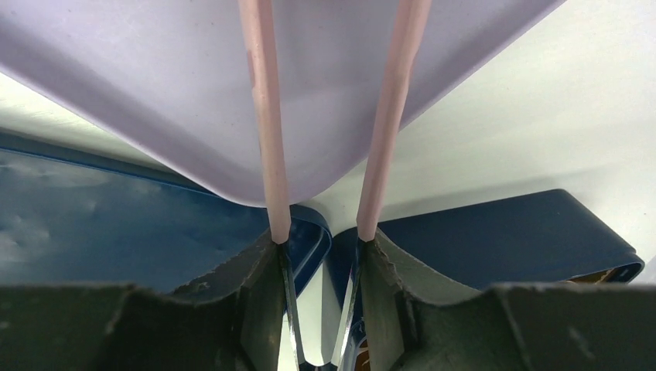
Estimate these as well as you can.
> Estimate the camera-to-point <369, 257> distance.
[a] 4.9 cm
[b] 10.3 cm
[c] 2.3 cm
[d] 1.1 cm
[b] 10.3 cm
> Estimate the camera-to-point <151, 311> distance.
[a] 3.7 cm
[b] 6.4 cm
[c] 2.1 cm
[a] 3.7 cm
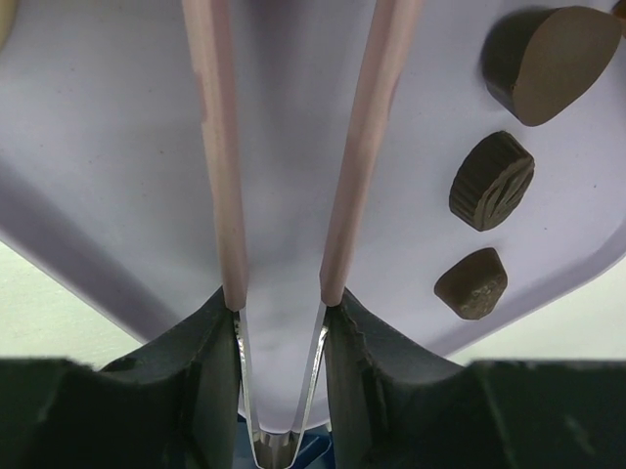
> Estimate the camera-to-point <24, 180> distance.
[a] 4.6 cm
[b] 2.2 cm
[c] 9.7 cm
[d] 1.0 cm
[c] 9.7 cm
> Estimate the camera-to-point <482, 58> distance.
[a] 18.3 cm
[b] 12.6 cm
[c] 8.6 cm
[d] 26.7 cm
[b] 12.6 cm
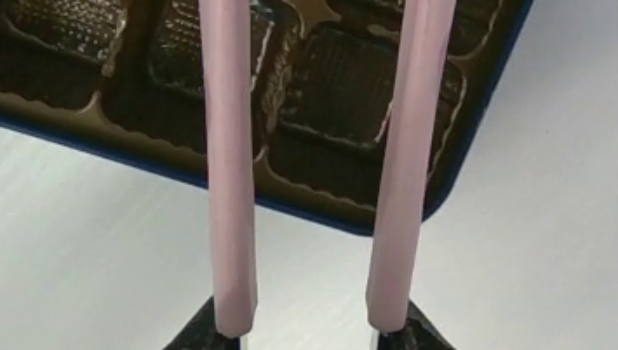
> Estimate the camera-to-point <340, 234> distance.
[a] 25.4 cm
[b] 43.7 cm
[a] 25.4 cm
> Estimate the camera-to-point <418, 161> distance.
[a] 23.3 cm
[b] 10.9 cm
[b] 10.9 cm
